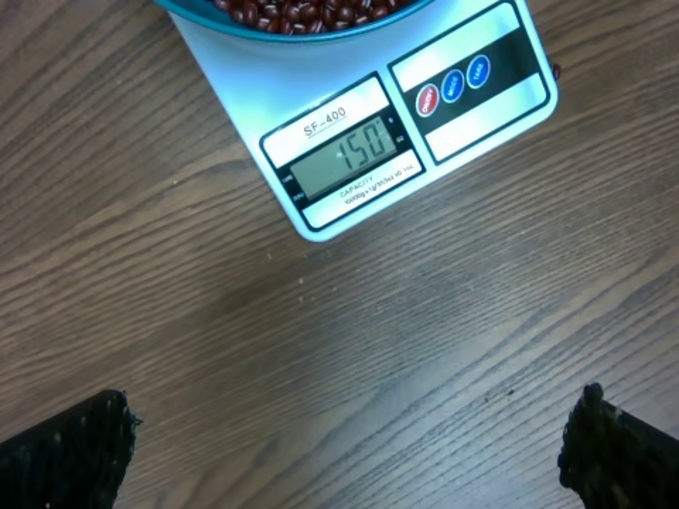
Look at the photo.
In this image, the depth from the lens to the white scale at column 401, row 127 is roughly 232 mm.
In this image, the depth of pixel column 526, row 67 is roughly 226 mm.
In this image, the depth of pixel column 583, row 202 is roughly 255 mm.
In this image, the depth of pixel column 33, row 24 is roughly 243 mm.
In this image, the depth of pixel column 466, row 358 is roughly 271 mm.
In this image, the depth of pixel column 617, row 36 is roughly 239 mm.
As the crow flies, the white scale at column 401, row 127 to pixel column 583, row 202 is 115 mm.
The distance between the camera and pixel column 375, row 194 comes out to 240 mm.
